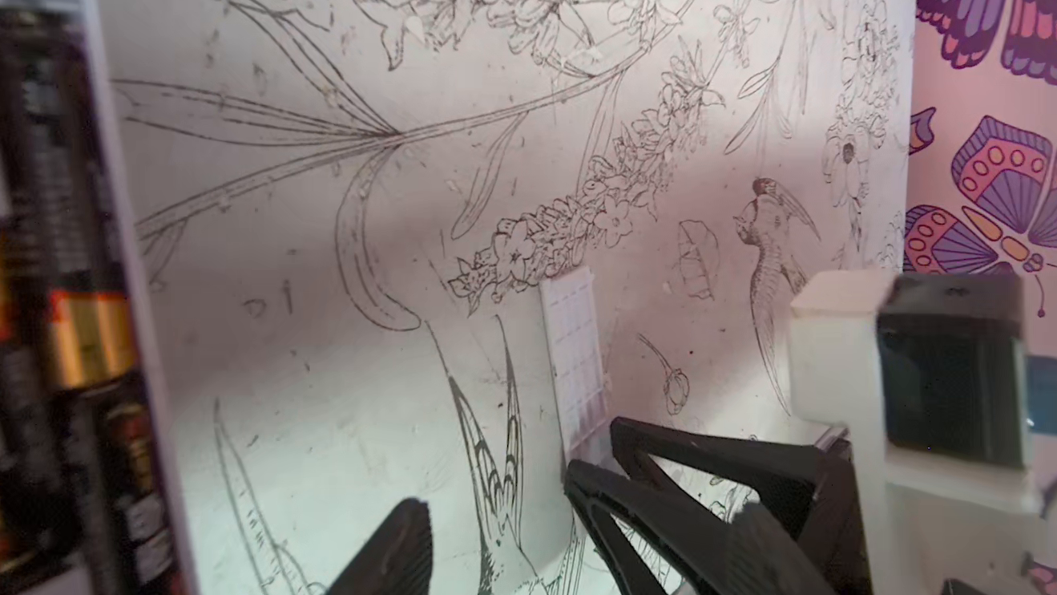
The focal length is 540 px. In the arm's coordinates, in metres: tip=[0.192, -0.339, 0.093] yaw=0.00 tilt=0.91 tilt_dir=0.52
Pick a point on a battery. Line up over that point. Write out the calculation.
Battery: at (106, 418)
Spot straight below the gripper: (371, 412)
Error right in the image ≈ -0.058 m
Error up in the image ≈ 0.027 m
Image right, in the arm's axes = (cos(yaw), sin(yaw)) = (cos(0.00), sin(0.00)) = (1.000, 0.000)
Image up, in the arm's axes = (-sin(yaw), cos(yaw)) = (0.000, 1.000)
Move = error right × image right + error up × image up = -0.058 × (1.000, 0.000) + 0.027 × (0.000, 1.000) = (-0.058, 0.027) m
Goal = tip + move = (0.192, -0.339) + (-0.058, 0.027) = (0.134, -0.312) m
Distance to move = √((-0.058)² + 0.027²) = 0.064 m
Lined up before moving (within 0.02 m)? 0.064 ≥ 0.02, so no
